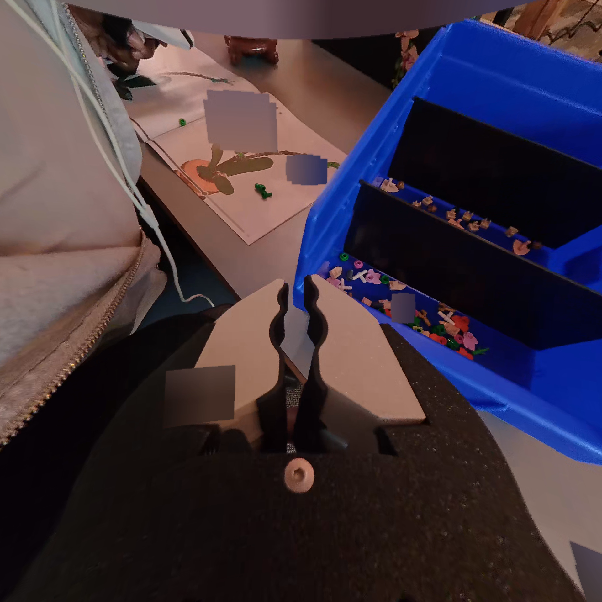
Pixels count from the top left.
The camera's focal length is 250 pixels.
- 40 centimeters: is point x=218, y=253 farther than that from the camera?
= no
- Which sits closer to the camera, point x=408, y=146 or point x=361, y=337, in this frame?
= point x=361, y=337
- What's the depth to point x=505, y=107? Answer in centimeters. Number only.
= 25.2
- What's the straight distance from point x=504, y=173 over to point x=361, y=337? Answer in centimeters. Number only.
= 24.7
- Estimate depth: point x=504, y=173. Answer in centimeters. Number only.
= 22.6
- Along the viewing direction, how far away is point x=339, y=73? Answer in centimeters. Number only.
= 39.6
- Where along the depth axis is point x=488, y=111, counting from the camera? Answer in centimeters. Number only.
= 26.0
